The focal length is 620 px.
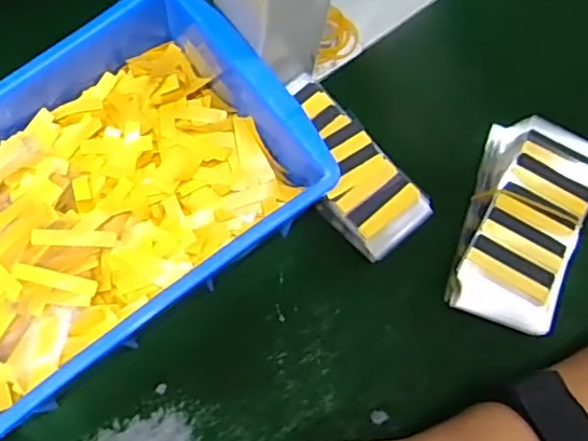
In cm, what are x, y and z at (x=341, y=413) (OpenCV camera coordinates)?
(2.2, 9.4, 30.5)

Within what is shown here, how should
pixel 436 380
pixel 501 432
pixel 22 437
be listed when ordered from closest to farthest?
pixel 501 432 → pixel 22 437 → pixel 436 380

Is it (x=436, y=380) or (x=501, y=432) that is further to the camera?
(x=436, y=380)

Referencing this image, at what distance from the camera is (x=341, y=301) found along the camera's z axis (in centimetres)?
31.9

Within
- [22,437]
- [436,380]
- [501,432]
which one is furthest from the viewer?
[436,380]

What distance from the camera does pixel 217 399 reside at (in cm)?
30.2

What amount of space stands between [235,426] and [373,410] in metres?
0.068

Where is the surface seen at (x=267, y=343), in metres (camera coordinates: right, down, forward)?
(-0.014, 0.062, 0.311)

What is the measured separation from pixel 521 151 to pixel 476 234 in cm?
5.0

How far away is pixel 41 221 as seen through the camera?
0.907 feet

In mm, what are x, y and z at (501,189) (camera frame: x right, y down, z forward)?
(102, -16, 318)

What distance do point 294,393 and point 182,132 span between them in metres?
0.140

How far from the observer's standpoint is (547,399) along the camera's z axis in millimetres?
253

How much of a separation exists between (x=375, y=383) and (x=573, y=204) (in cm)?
13.2

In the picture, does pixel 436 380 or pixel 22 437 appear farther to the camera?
pixel 436 380

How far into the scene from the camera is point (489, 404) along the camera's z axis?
10.47 inches

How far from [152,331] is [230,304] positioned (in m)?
0.041

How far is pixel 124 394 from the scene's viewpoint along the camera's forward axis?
0.974 ft

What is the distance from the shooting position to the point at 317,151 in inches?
10.74

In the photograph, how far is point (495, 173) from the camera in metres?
0.328

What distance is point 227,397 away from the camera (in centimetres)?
30.3
